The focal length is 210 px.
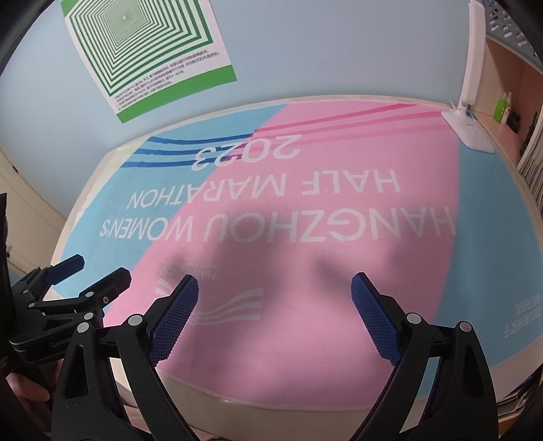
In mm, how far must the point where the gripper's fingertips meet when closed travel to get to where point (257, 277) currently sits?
123

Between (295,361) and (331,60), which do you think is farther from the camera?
(331,60)

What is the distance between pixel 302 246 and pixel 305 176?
0.12 meters

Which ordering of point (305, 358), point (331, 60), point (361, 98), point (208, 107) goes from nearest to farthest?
1. point (305, 358)
2. point (331, 60)
3. point (361, 98)
4. point (208, 107)

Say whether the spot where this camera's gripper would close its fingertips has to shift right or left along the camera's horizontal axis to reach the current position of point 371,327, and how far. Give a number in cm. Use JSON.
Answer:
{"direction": "right", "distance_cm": 4.6}

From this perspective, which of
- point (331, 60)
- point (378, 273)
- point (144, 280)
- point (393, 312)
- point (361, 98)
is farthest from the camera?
point (361, 98)

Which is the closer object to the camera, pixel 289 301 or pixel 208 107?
pixel 289 301

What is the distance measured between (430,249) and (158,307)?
28.0 cm

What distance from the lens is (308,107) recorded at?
0.43 meters

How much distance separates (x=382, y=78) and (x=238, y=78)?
37.9 centimetres

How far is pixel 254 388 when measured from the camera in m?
0.17

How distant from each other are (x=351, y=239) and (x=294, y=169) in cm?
14.9

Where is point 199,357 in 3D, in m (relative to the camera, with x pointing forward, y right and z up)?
(0.201, -0.092, -0.164)

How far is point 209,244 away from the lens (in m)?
0.28

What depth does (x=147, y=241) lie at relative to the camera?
1.035 feet

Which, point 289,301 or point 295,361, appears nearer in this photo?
point 295,361

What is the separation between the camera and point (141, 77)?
1.375 ft

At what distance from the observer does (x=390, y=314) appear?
0.07 m

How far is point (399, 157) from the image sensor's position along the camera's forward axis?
0.975 ft

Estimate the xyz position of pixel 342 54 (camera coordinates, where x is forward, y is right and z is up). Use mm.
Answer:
(362, 162, 401)

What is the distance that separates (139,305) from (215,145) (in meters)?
0.35

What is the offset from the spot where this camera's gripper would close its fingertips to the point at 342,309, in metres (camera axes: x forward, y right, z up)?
(0.073, 0.071, -0.058)

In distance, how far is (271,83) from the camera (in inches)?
18.11

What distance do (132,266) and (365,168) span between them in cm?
42.3

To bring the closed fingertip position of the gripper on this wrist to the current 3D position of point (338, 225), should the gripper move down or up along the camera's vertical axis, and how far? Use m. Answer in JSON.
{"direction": "up", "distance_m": 0.031}

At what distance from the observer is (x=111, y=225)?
366mm

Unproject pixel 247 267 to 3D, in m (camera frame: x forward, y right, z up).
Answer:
(0.255, -0.035, -0.058)
